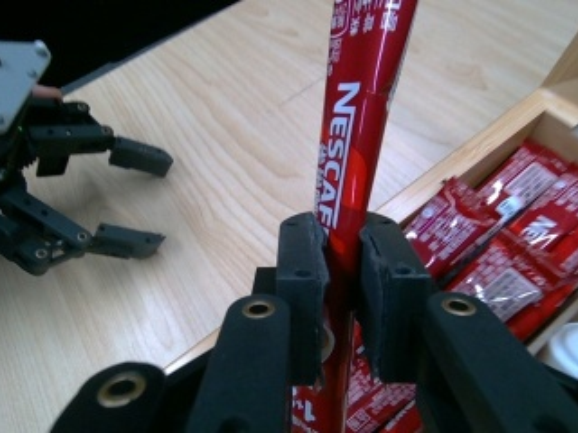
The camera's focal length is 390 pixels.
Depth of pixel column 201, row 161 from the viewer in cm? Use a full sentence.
Pixel column 201, row 161 lies at roughly 30.0 cm from the camera.
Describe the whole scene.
A black robotic gripper holds a red Nescafe stick sachet upright over a light wood-grain surface. To the right, a wooden box holds more shiny red packets, and a second black gripper is open on the left.
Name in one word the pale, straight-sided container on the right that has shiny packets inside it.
Box
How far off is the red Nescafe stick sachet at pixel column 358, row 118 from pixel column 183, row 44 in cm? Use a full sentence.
The distance separating pixel column 183, row 44 and the red Nescafe stick sachet at pixel column 358, row 118 is roughly 34.7 cm.
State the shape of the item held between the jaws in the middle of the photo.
It is long, narrow and stick-shaped.
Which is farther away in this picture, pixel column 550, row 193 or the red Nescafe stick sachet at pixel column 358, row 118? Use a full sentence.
Checking pixel column 550, row 193 against the red Nescafe stick sachet at pixel column 358, row 118, the farther from the camera turns out to be pixel column 550, row 193.
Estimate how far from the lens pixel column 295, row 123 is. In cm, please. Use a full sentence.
In camera coordinates, pixel column 295, row 123 has a depth of 30.5 cm.
